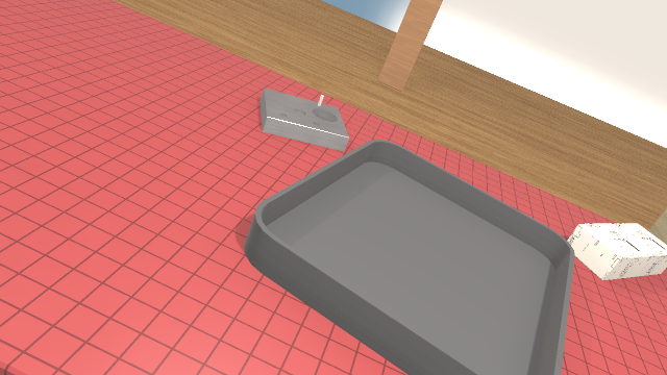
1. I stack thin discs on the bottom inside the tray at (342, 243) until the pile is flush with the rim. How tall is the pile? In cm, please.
3.1
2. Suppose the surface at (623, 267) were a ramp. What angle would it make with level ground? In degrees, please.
90
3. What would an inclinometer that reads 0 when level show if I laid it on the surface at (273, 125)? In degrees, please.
90
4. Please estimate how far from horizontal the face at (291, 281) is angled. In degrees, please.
90
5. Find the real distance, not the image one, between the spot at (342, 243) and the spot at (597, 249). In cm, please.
34.5
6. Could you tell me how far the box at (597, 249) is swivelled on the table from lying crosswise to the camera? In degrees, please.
26
